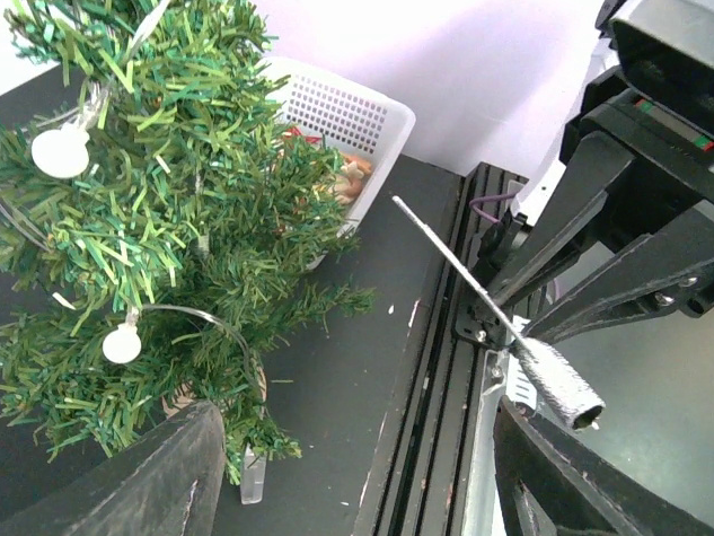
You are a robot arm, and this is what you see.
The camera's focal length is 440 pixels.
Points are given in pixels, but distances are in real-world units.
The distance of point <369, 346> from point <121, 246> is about 39.7 centimetres.
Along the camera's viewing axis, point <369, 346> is 53.9 centimetres out.
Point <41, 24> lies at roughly 11.0 centimetres from the camera.
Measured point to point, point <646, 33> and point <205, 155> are 16.6 centimetres apart.
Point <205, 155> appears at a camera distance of 19.8 centimetres.
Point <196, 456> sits 8.1 centimetres from the camera.
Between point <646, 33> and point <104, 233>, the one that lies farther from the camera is point <104, 233>.
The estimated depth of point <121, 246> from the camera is 17.0 centimetres.
